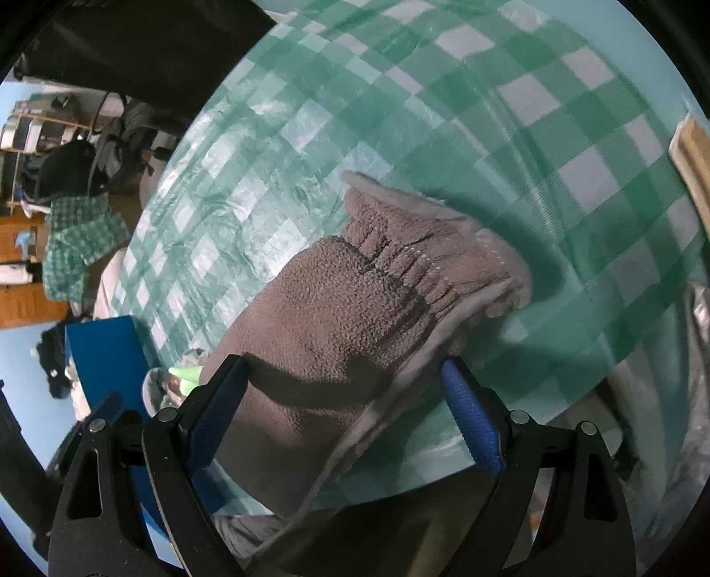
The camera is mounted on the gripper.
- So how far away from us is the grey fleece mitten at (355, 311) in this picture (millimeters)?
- 111 mm
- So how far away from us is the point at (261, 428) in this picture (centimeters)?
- 12.5 cm
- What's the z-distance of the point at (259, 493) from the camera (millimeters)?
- 132 mm
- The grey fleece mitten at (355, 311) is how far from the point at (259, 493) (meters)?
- 0.136 m
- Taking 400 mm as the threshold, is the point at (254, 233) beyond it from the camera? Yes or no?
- No
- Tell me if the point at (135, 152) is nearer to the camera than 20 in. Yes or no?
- No
